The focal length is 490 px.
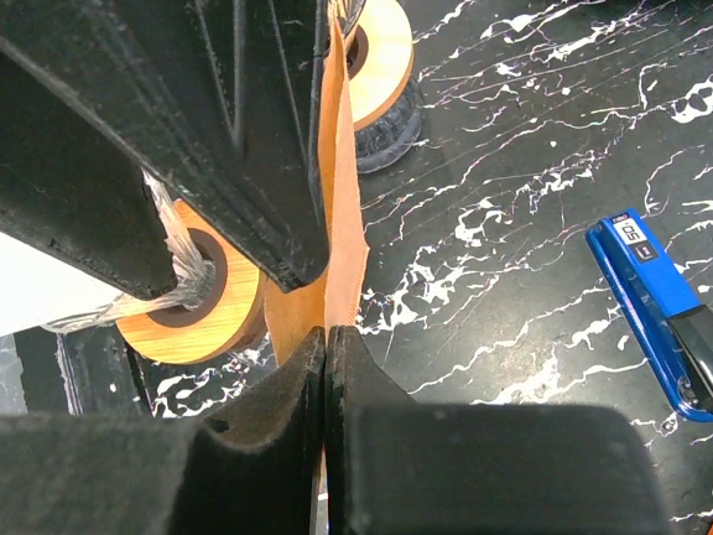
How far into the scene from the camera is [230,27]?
8.1cm

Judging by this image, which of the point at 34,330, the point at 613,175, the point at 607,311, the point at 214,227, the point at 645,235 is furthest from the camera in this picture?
the point at 34,330

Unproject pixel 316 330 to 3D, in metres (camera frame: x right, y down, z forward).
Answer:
(-0.011, 0.017, 0.133)

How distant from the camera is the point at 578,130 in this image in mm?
397

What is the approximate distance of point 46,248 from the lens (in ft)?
0.362

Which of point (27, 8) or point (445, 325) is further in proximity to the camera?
point (445, 325)

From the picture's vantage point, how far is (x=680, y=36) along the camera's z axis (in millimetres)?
395

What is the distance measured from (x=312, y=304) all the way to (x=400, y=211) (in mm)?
294

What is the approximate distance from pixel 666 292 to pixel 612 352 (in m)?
0.062

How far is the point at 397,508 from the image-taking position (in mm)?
33

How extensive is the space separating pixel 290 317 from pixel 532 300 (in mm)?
280

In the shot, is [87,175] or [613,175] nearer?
[87,175]

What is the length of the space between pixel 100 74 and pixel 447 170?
1.229 ft

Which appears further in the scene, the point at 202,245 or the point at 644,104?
the point at 644,104

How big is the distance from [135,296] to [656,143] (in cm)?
39.9

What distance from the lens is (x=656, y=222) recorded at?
0.365m

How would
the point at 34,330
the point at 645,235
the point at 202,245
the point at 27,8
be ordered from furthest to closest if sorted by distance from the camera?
the point at 34,330, the point at 645,235, the point at 202,245, the point at 27,8

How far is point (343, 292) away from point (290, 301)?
0.052ft

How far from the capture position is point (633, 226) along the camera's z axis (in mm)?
334

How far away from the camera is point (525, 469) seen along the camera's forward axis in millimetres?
31

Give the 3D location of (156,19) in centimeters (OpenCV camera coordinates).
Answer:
(-2.8, -3.5, 6.9)

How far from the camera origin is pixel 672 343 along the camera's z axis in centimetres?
30.8

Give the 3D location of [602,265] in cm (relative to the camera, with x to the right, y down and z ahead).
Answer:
(18.5, -0.1, 36.4)
